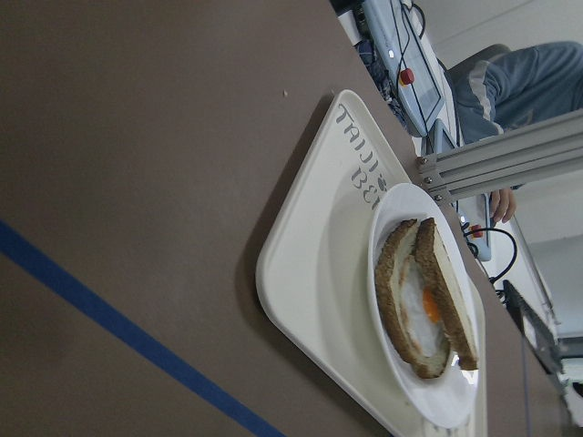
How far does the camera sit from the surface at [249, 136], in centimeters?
Roughly 31.1 cm from the viewpoint.

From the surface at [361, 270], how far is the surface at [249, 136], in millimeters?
Straight line: 142 mm.

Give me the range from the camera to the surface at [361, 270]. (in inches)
The depth is 13.8 in.

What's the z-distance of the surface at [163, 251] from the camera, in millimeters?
It's 231 mm away.

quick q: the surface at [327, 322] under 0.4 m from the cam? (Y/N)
Y

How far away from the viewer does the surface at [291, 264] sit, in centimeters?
About 29.6 cm from the camera.

